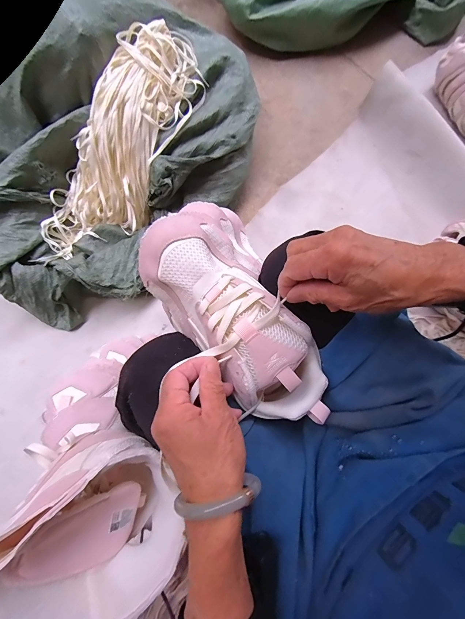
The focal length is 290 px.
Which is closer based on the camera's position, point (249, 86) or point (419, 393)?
point (419, 393)

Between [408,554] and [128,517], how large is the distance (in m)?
0.28

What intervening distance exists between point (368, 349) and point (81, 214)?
27.95 inches

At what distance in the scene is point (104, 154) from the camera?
0.63 metres

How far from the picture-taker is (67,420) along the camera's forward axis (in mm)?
363

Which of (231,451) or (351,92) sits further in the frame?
(351,92)

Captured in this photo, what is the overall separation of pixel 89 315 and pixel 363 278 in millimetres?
698

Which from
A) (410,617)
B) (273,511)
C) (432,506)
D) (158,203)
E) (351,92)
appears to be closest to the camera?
(410,617)

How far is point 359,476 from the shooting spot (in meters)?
0.29

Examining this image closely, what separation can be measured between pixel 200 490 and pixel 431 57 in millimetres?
1456

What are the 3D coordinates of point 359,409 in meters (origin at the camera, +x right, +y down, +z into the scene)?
(0.140, 0.111, 0.319)

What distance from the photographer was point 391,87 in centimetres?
79.6

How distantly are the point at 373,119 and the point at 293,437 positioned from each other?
3.050 ft

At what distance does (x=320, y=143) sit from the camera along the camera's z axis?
89.0 cm

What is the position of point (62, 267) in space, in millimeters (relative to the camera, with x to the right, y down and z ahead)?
(-358, -88, 607)

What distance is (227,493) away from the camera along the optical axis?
0.20 metres

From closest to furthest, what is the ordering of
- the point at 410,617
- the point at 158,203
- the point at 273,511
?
the point at 410,617
the point at 273,511
the point at 158,203

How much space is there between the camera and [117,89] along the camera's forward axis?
0.58 m

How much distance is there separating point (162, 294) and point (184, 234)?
2.80 inches

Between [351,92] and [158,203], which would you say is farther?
[351,92]

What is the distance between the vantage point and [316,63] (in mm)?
944

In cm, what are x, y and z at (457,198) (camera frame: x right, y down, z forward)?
(60.9, -30.1, 78.0)

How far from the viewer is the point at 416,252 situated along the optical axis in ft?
0.69
